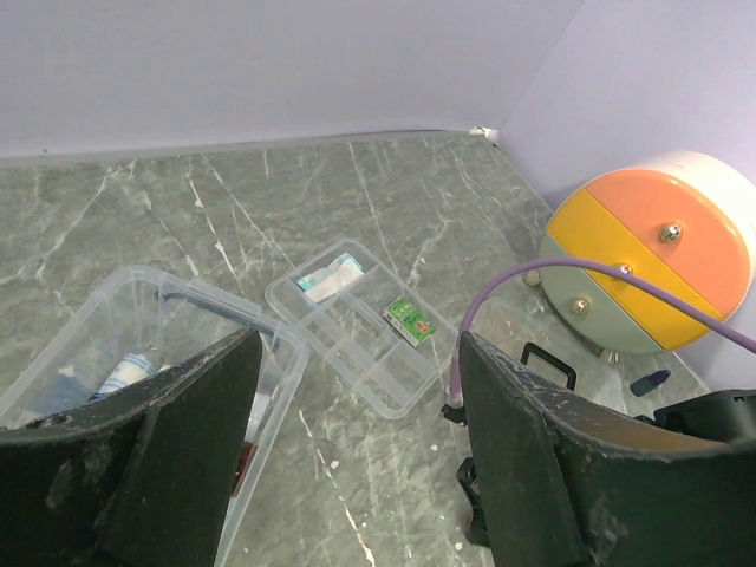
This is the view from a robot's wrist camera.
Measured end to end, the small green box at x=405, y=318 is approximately 0.062 metres.
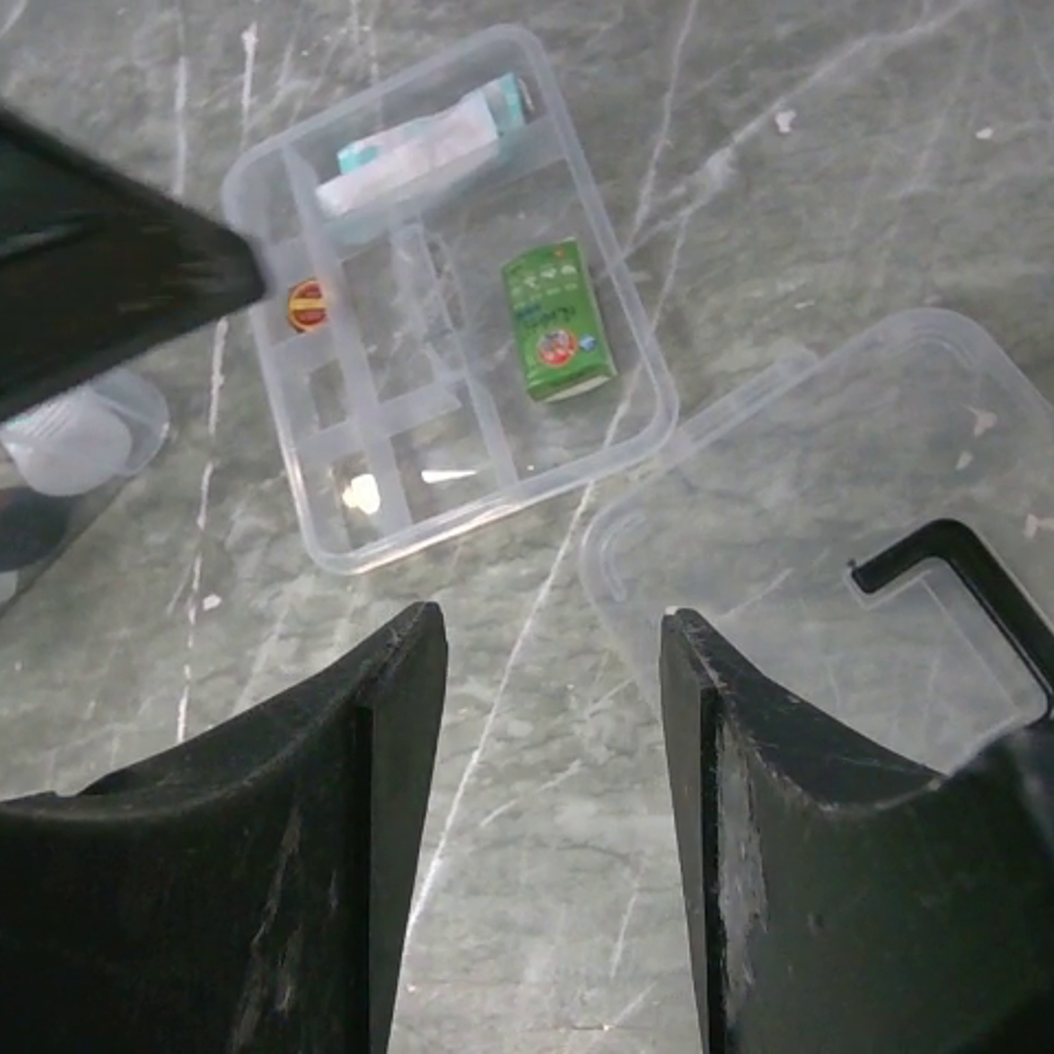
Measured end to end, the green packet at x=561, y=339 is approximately 0.060 metres.
